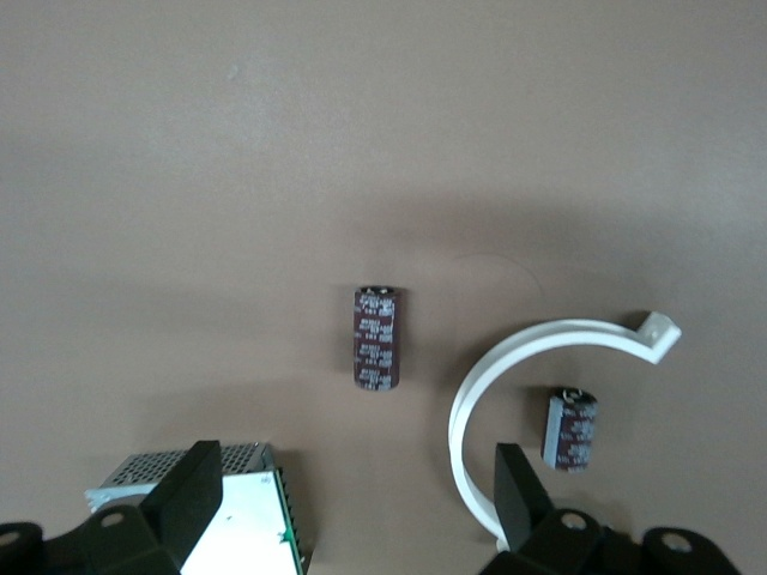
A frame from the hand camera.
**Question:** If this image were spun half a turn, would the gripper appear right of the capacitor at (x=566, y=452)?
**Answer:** Yes.

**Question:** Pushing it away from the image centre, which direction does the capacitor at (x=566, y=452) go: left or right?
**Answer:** Right.

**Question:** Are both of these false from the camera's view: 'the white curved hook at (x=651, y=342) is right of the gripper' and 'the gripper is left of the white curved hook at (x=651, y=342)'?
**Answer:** No.

